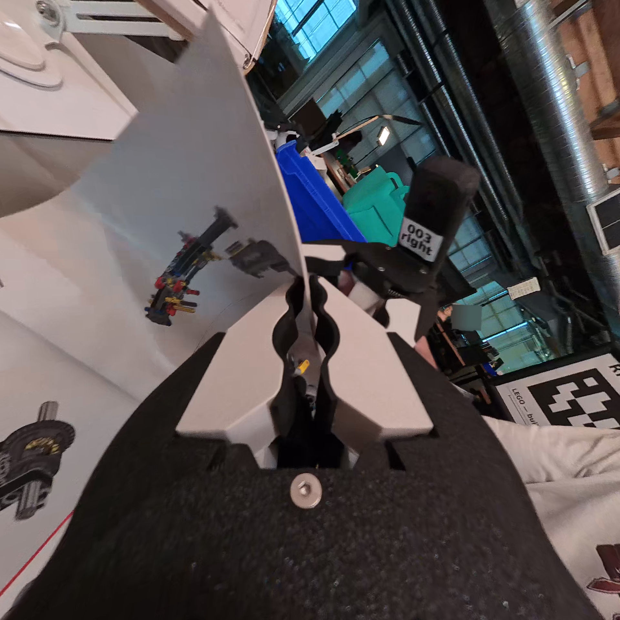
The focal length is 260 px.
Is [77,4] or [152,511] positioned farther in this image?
[77,4]

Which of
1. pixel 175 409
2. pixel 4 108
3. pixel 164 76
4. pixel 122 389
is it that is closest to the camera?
pixel 175 409

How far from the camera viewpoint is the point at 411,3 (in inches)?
168.72

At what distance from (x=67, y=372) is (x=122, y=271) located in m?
0.08

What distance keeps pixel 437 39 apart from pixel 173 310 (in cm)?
599.4

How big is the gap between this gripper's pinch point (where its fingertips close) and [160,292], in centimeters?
11.6

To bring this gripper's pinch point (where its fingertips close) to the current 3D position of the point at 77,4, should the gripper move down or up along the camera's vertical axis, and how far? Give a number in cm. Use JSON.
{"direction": "up", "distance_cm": 26.0}

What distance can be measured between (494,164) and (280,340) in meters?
5.86

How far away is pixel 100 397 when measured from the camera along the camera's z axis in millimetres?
133

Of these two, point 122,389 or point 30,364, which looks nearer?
point 30,364

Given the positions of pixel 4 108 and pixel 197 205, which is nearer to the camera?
pixel 197 205

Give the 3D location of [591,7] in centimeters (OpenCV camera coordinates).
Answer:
(282.8, -303.5, 261.1)

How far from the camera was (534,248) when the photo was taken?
15.643ft

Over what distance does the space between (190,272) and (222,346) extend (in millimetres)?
106

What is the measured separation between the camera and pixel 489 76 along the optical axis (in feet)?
11.74

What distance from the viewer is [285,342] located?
0.10 m

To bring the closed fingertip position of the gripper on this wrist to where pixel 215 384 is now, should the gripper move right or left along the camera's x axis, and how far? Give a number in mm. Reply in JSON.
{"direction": "left", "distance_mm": 28}

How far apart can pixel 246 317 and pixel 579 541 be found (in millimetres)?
518

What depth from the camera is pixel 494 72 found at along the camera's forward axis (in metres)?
3.47

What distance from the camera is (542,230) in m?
4.38

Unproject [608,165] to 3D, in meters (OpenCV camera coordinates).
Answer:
(3.597, -1.739, 3.138)

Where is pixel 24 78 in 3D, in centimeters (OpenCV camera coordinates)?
(-21.8, -17.7, 19.9)

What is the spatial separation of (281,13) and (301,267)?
7.25 meters

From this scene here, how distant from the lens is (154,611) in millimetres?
37

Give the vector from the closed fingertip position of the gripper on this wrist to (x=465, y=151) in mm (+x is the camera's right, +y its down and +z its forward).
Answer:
(2936, -2976, 4749)

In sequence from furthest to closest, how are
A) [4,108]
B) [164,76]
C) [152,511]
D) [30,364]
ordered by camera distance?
[164,76] > [4,108] > [30,364] > [152,511]

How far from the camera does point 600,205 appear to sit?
9.509 ft
